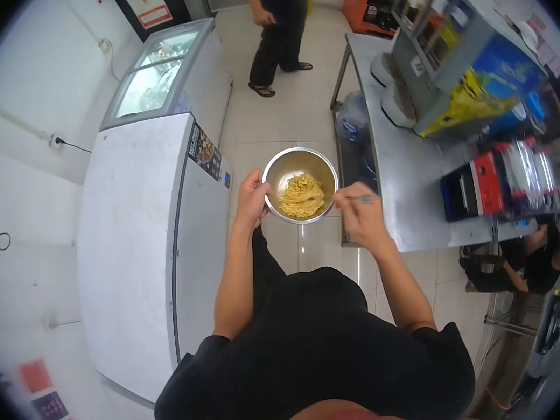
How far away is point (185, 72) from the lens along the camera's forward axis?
97.0cm

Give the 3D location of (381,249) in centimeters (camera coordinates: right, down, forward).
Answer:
(18.2, 7.1, 35.4)

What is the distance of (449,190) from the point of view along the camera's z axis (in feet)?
2.39

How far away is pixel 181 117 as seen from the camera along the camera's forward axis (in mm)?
821

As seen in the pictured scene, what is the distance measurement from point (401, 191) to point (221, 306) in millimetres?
754

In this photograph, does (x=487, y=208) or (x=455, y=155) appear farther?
(x=455, y=155)

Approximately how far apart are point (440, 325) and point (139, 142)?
2.96m

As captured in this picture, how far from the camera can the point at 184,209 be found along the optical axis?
2.933ft

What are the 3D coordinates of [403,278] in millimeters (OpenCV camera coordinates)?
(239, 133, 354)

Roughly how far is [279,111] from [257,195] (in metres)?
1.62

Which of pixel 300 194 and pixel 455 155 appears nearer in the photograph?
pixel 300 194

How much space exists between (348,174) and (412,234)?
2.746 feet

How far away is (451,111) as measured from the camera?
530 mm

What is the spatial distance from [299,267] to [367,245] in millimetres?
1279

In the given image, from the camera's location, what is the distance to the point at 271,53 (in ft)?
5.02

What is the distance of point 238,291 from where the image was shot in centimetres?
43.0

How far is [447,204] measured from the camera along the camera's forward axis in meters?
0.73

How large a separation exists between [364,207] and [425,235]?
619 mm

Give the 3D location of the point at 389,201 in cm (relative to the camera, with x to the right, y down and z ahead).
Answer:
(42.7, -3.4, 76.2)

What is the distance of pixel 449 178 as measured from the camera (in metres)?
0.73
